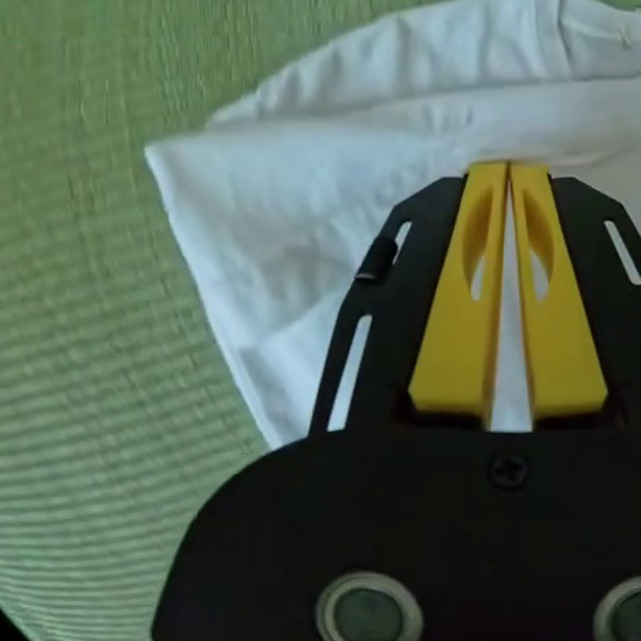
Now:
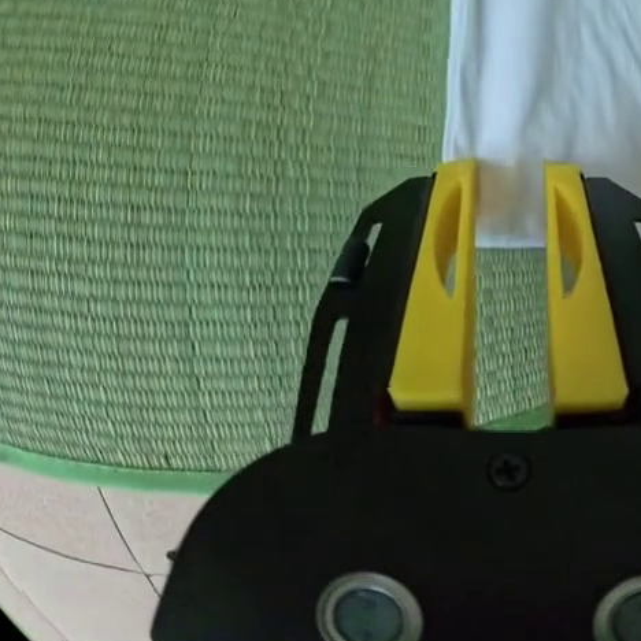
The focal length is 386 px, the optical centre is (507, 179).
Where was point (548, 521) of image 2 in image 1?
on the gripper
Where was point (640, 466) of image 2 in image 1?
on the gripper
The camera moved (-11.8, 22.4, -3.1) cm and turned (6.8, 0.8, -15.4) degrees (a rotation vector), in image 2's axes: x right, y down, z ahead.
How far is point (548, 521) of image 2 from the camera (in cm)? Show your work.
Same point in image 1: it moves with the camera, so can't triangulate
Depth ≈ 4.0 cm
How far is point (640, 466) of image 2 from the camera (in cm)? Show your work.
Same point in image 1: it moves with the camera, so can't triangulate
Depth ≈ 4.6 cm
